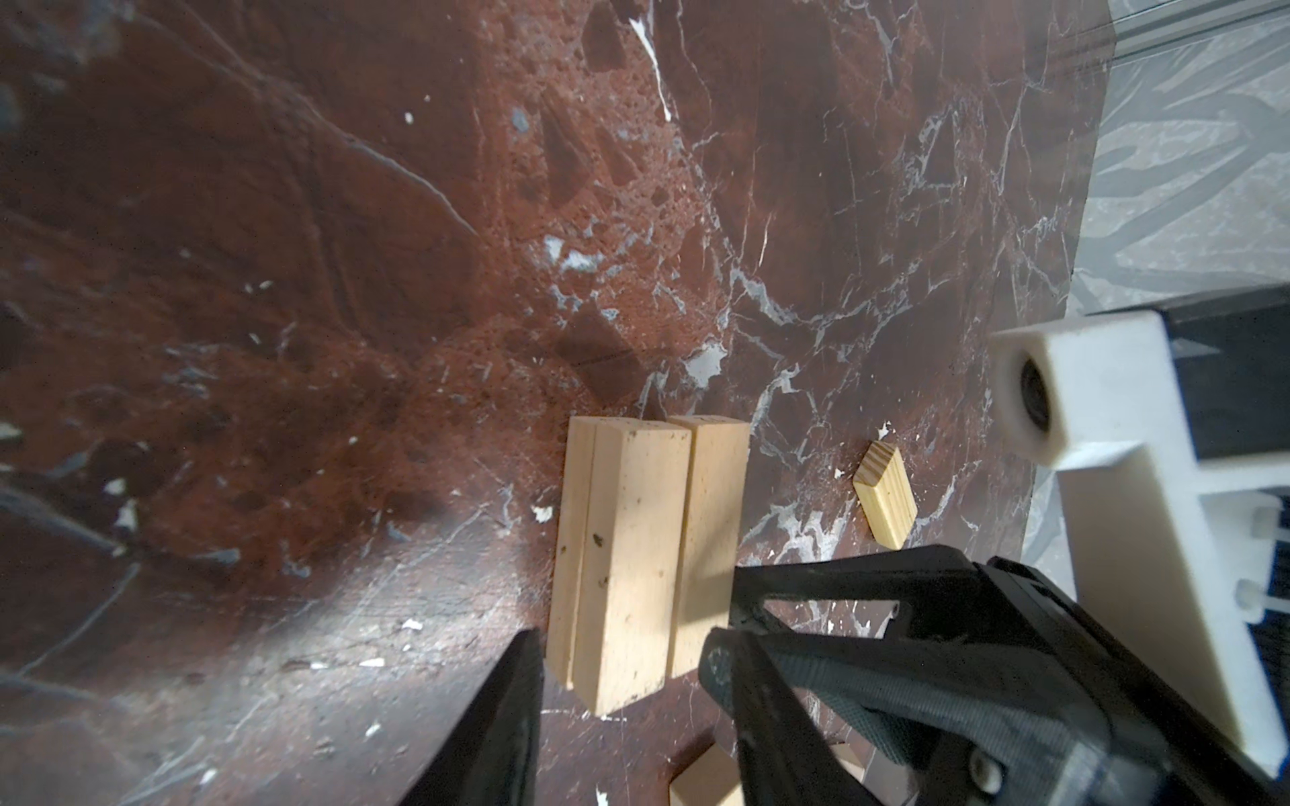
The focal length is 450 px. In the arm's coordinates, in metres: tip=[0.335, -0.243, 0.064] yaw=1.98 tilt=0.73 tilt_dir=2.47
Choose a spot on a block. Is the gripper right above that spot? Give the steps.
Block: at (880, 479)
Where the gripper would land: (524, 560)
Gap right in the picture: about 0.196 m
Gap up in the picture: about -0.012 m (measured parallel to the ground, though from here the point appears above the landing spot)
Picture right, in the arm's axes = (cos(yaw), sin(yaw)) = (cos(1.98), sin(1.98)) = (-0.398, 0.917)
Picture up, in the arm's axes = (-sin(yaw), cos(yaw)) = (-0.917, -0.398)
Move = gap right * picture right + gap up * picture up = 0.196 * (-0.398, 0.917) + (-0.012) * (-0.917, -0.398) = (-0.067, 0.185) m
New position = tip + move = (0.335, -0.243) + (-0.067, 0.185) = (0.268, -0.058) m
Length of the move = sqrt((-0.067)^2 + 0.185^2) = 0.197 m
Lined up (within 0.02 m)? 0.197 >= 0.02, so no
